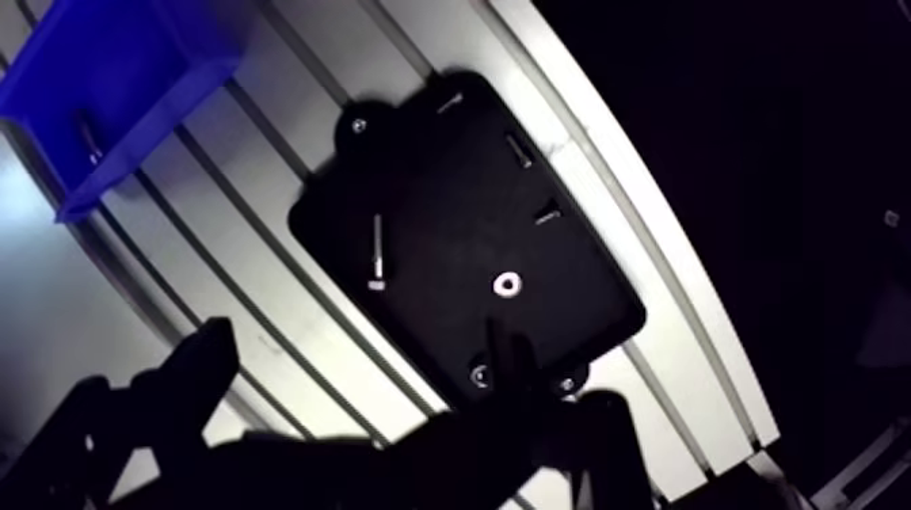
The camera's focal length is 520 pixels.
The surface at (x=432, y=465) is 9in above the tabletop.
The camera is 12in above the tabletop.
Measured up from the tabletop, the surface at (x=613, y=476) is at 9in.
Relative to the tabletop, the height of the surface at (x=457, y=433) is 9in.
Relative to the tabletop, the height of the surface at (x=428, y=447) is 9in.
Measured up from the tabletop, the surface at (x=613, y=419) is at 9in.
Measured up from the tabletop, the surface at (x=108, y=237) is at 0in.
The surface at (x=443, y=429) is 9in above the tabletop.
